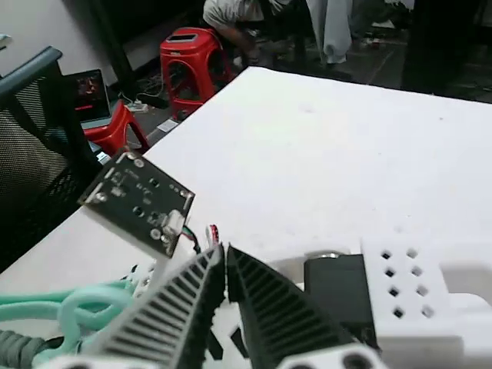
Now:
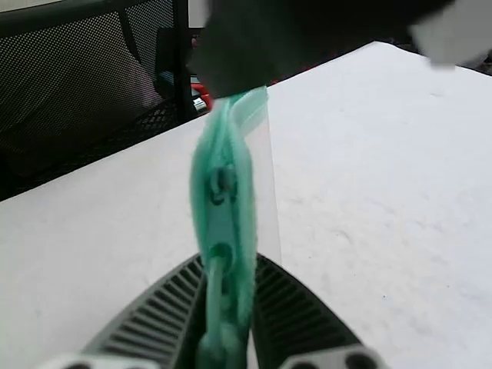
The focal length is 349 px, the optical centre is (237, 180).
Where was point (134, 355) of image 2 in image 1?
on the gripper
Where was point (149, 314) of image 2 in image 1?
on the gripper
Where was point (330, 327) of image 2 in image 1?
on the gripper
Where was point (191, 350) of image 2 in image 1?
on the gripper
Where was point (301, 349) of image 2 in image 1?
on the gripper
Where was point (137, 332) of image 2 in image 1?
on the gripper
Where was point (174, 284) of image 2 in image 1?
on the gripper
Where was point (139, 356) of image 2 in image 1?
on the gripper
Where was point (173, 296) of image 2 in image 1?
on the gripper
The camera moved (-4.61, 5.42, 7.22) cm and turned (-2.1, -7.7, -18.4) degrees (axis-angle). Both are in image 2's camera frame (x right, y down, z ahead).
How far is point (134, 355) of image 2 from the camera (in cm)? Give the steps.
Same point in image 1: it moves with the camera, so can't triangulate
Estimated depth ≈ 7.8 cm
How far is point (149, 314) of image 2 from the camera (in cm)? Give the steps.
Same point in image 1: it moves with the camera, so can't triangulate
Estimated depth ≈ 9.2 cm
